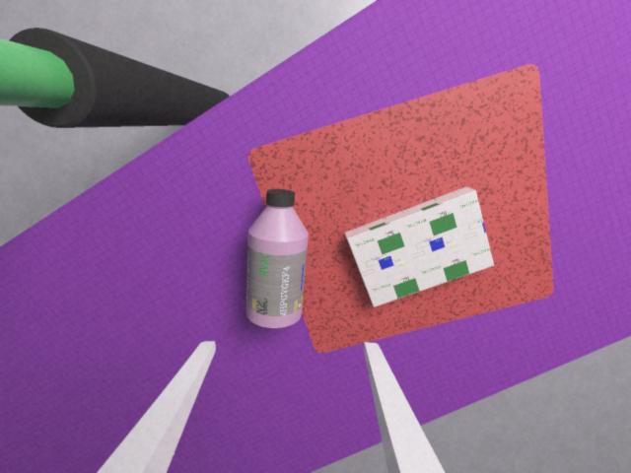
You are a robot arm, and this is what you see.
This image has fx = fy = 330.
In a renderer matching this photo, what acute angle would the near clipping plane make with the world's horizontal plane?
~19°.
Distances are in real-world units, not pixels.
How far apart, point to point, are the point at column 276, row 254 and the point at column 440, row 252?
~18.8 cm.
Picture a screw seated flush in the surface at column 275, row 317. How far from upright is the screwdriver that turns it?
~8°.
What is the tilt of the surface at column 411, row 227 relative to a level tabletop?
~0°.
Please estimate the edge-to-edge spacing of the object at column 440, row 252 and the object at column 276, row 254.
~4.5 cm.
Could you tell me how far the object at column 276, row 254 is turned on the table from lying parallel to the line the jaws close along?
~85°.
